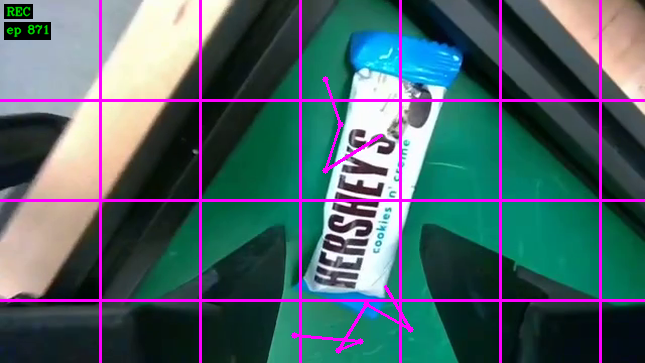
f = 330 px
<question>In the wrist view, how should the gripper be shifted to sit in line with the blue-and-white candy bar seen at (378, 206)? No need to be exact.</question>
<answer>6 mm right and 10 mm up.</answer>
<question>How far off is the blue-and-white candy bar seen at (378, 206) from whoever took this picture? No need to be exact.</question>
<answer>About 108 mm.</answer>
